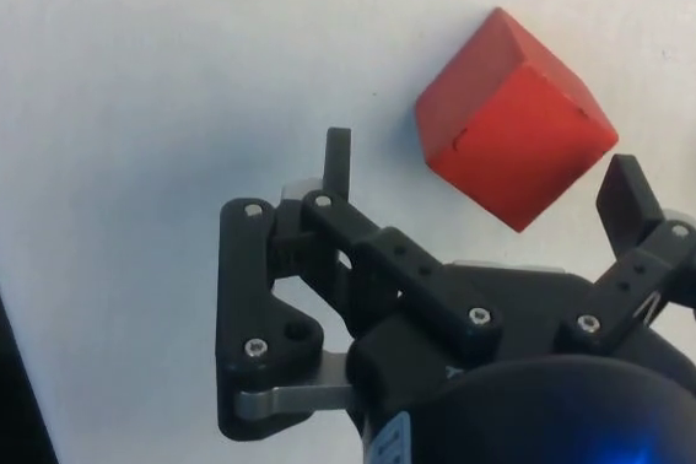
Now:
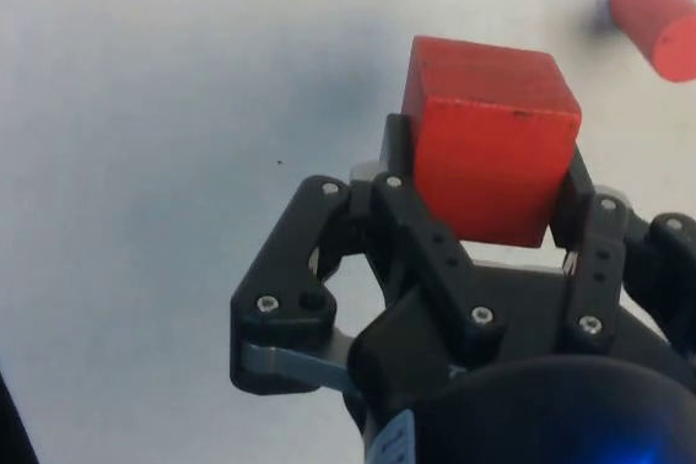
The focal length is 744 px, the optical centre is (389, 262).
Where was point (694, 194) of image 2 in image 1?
out of view
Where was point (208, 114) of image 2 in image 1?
hidden
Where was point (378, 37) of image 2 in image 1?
hidden
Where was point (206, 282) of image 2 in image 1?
hidden
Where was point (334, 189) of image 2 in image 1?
moved
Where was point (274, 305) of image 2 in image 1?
moved
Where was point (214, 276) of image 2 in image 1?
hidden
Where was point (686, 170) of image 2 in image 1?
out of view
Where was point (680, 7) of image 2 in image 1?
out of view
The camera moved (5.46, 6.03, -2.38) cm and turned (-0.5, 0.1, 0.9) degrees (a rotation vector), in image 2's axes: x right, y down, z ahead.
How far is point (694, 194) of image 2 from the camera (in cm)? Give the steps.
Same point in image 1: out of view, so can't triangulate
Estimated depth ≈ 40.6 cm
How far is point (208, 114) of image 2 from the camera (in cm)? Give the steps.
Same point in image 1: hidden, so can't triangulate
Estimated depth ≈ 36.1 cm
